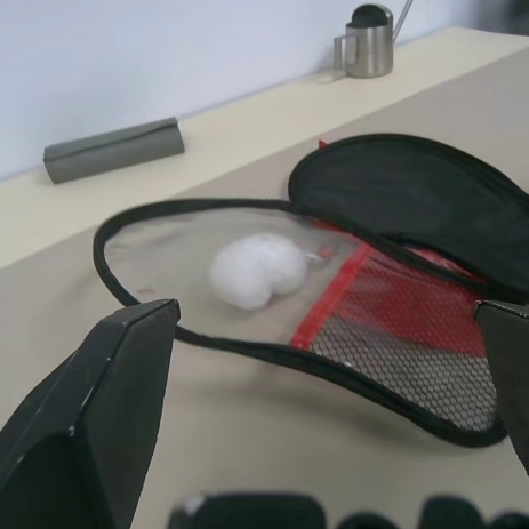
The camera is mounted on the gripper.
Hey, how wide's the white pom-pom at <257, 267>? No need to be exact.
Width-wise, the white pom-pom at <257, 267> comes in at 4 cm.

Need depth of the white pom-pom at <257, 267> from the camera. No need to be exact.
Along the camera's viewing axis, the white pom-pom at <257, 267> is 31 cm out.

